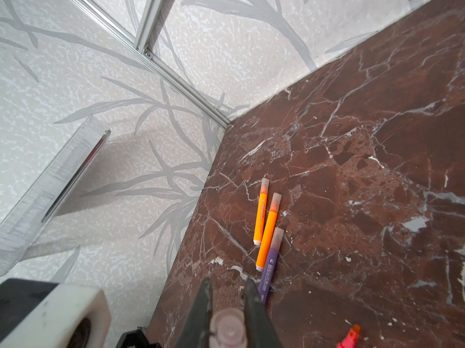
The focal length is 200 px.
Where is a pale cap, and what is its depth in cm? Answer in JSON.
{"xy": [277, 239], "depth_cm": 32.8}
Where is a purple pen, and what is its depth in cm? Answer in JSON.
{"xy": [270, 264], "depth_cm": 31.3}
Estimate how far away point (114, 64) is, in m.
0.631
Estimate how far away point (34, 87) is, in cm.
51.4
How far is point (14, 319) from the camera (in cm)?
7.4
